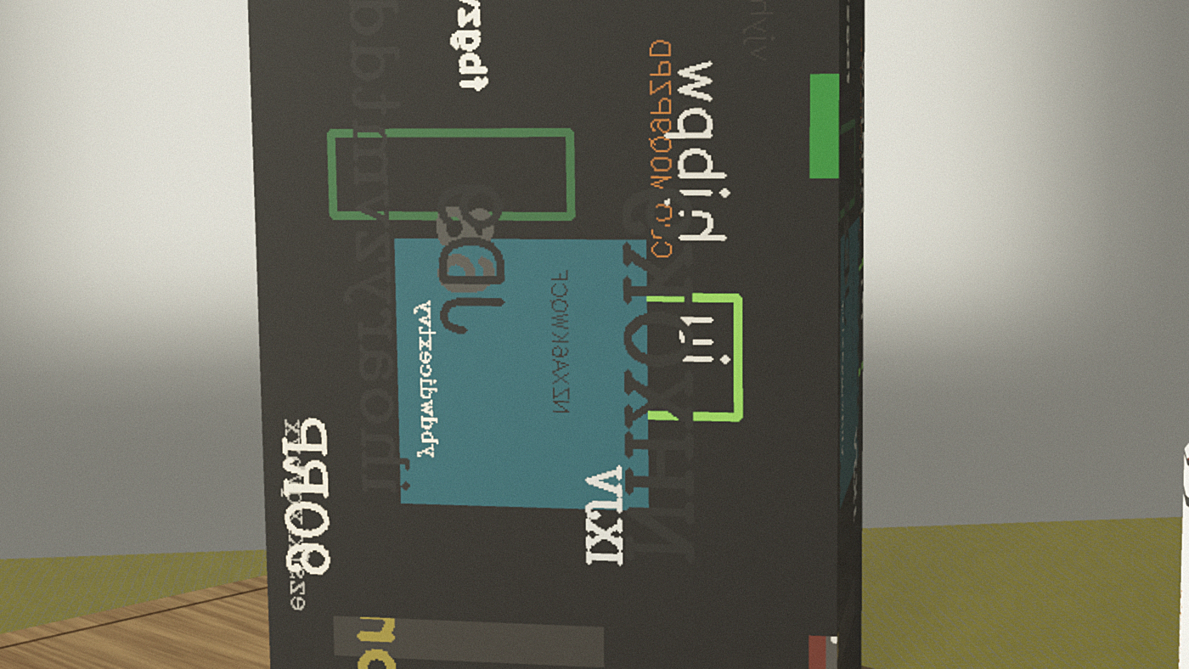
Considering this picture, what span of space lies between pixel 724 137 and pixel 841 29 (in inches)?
1.05

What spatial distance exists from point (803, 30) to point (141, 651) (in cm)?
22.9

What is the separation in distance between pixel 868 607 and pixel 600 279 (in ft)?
13.62

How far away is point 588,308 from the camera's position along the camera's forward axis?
0.37 metres

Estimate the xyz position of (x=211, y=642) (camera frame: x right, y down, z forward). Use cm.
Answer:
(-8.9, 7.2, 49.9)

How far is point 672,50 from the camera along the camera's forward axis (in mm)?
364

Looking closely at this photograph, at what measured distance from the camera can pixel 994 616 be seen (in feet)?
14.31

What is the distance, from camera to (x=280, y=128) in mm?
379

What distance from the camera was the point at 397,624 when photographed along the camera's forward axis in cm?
38.8

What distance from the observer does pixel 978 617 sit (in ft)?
14.29

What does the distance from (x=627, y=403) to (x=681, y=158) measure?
4.4 cm

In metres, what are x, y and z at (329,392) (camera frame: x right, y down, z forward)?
(-0.047, 0.010, 0.384)

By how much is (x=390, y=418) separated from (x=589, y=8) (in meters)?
0.08

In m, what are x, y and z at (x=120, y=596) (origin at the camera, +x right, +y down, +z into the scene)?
(-1.019, 0.563, 4.605)

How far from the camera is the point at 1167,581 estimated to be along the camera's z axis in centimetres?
462.7

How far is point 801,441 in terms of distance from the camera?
36.9 cm

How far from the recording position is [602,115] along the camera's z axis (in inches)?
14.48

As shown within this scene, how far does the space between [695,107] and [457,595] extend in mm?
97
